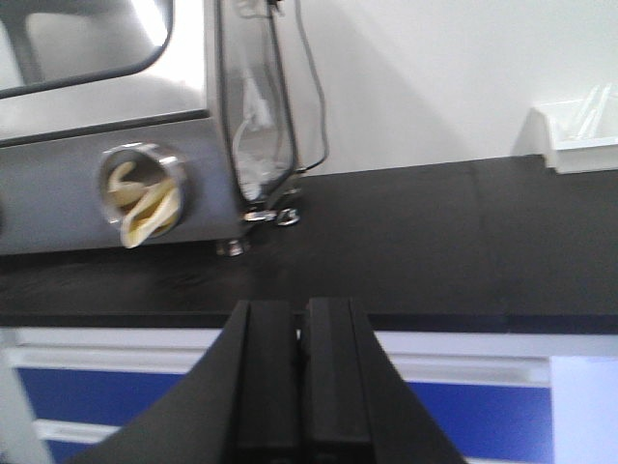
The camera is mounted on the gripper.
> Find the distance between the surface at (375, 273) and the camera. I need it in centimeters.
64.4 cm.
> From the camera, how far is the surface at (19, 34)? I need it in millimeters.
1181 mm.
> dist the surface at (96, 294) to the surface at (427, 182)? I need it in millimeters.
686 mm.
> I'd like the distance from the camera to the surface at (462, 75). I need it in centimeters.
112.0 cm.
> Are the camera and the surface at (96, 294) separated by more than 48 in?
No.
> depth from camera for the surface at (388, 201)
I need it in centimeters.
94.2 cm.
